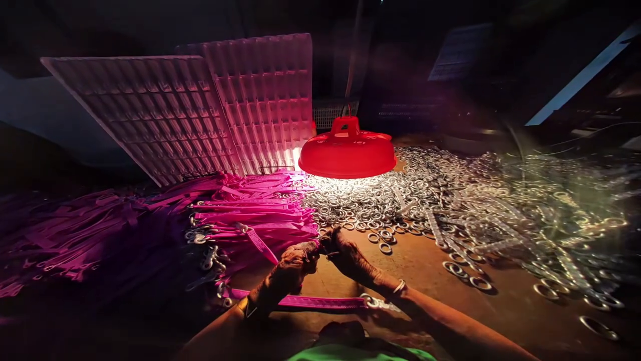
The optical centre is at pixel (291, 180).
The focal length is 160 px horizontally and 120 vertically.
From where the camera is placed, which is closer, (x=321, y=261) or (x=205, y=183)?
(x=321, y=261)

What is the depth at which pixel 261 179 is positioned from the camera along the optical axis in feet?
2.089

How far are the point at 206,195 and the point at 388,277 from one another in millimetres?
630

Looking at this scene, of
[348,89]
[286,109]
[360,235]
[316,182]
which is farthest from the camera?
[316,182]

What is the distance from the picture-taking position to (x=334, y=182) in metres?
0.593

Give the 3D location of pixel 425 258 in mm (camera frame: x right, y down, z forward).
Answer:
(313, 243, 364)

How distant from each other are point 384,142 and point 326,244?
0.350m

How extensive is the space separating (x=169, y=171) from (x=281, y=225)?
0.556m

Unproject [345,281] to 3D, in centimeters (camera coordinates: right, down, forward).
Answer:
(12.0, 29.9, 34.3)

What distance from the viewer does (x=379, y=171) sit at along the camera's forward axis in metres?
0.365

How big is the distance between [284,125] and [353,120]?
0.804 feet

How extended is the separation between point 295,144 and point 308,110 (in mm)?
155

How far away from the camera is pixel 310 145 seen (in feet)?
1.414

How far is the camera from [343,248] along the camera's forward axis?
11.10 inches

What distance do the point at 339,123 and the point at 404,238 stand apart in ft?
1.426

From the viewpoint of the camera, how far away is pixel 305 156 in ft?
1.430

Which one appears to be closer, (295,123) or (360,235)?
(360,235)

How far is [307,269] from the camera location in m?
0.294

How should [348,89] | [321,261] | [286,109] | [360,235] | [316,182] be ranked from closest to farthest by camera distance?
[348,89]
[321,261]
[360,235]
[286,109]
[316,182]

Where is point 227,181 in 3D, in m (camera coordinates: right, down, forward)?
(-0.271, 0.008, 0.656)

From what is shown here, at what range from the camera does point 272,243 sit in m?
0.415

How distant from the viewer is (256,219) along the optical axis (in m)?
0.417

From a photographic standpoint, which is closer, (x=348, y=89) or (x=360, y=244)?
(x=348, y=89)
